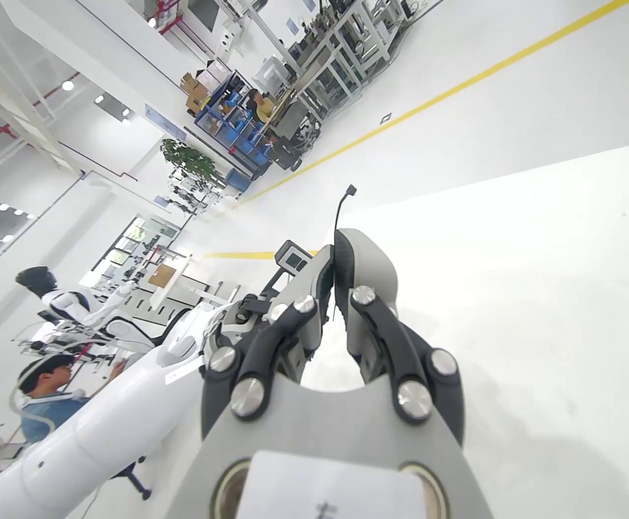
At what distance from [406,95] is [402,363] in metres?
2.824

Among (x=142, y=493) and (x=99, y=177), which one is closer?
(x=142, y=493)

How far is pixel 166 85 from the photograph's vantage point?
420.6 cm

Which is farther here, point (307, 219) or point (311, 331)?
point (307, 219)

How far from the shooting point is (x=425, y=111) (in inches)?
74.47

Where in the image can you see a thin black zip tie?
[339, 211]

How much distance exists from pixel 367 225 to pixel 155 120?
5.835 metres

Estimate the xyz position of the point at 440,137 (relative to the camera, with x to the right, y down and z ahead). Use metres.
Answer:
(0.777, -0.766, 1.586)

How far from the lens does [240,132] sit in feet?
14.659

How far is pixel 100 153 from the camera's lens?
4.886m

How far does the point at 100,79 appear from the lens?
3.752m

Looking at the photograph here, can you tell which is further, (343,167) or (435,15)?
(435,15)

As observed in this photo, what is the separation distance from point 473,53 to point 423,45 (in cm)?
111.5

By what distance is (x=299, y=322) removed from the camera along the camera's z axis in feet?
0.263

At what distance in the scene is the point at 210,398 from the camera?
62 millimetres

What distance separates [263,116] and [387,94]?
2.458 m

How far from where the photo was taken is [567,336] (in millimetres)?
217

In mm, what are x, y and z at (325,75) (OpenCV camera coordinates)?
(-136, -2750, 3590)
